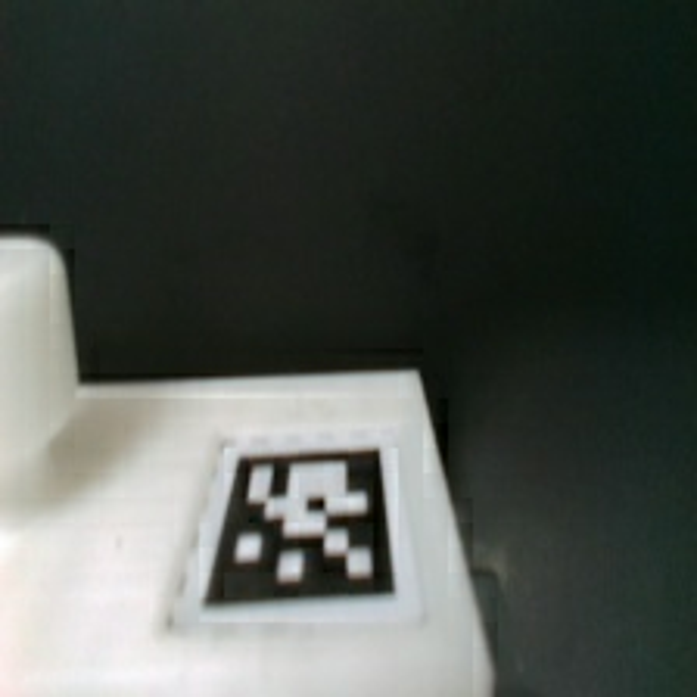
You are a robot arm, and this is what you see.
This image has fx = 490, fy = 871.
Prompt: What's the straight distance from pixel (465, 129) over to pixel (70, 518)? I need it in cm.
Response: 7.0 centimetres

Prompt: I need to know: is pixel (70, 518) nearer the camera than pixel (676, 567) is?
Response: yep

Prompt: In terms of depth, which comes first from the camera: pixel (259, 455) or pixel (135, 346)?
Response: pixel (259, 455)

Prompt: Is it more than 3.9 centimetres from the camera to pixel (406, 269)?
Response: yep

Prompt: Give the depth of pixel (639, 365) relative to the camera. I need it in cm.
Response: 9.4 centimetres

